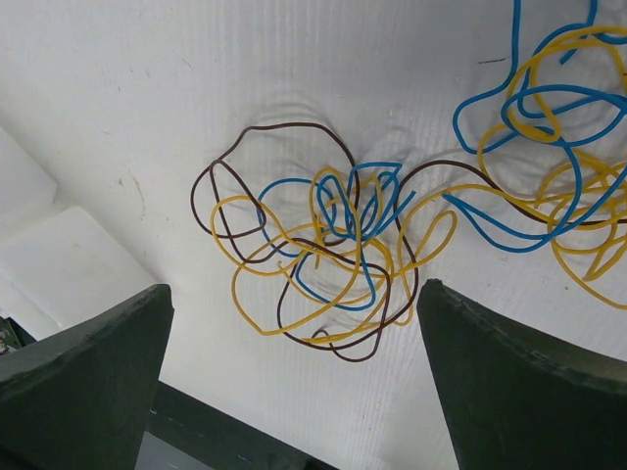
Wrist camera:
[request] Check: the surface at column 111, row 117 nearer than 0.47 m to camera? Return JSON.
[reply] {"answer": true}
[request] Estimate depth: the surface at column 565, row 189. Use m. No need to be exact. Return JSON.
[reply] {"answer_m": 0.18}
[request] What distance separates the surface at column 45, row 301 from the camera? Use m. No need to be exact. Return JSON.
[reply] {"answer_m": 0.27}
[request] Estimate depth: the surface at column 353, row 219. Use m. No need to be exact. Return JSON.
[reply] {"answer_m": 0.22}
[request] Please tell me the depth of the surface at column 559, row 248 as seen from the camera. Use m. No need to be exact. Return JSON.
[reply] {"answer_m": 0.19}
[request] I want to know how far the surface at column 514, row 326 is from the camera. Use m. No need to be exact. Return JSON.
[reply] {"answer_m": 0.10}
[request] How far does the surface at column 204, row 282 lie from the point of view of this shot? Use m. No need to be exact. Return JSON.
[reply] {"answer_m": 0.31}
